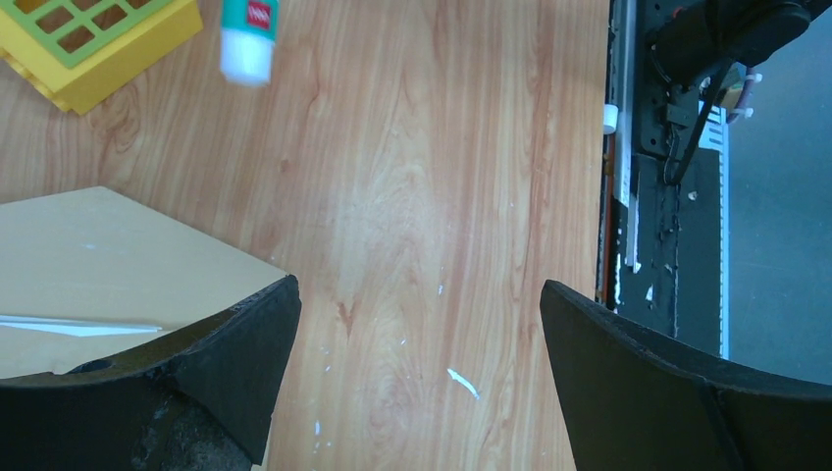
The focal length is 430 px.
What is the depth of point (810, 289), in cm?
43.4
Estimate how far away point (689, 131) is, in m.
0.399
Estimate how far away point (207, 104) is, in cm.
28.1
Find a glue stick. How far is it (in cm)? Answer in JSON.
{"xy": [249, 46], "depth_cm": 15.0}
